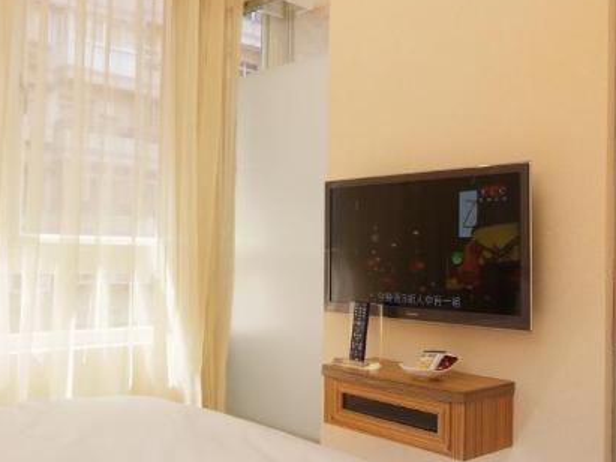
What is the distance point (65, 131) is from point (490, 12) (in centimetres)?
185

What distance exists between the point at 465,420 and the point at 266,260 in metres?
1.60

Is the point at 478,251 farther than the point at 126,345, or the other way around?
the point at 126,345

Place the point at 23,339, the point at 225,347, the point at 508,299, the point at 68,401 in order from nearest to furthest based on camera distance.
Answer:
the point at 68,401 < the point at 508,299 < the point at 23,339 < the point at 225,347

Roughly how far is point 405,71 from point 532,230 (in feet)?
2.83

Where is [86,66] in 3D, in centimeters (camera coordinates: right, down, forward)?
(-104, -76, 305)

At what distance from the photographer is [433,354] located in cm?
248

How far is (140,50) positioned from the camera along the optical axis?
10.7 ft

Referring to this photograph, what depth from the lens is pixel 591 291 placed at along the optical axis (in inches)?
89.6

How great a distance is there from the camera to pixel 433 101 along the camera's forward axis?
273 cm

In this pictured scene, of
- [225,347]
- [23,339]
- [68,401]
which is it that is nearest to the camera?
[68,401]

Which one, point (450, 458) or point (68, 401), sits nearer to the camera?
point (68, 401)

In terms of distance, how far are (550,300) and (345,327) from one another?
929 mm

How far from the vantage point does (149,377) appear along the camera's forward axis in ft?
10.7

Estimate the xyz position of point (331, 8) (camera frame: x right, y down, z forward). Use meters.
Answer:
(0.09, -1.02, 3.15)

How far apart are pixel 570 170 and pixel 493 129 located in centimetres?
33

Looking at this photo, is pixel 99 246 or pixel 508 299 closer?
pixel 508 299

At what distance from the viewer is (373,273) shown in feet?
9.01

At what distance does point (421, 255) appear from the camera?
8.47ft

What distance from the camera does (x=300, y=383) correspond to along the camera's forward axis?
3.41 metres

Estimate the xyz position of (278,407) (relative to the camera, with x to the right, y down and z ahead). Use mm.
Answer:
(-171, 912, 3510)

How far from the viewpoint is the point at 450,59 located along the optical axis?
2684 millimetres

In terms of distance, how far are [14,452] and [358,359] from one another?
4.87ft
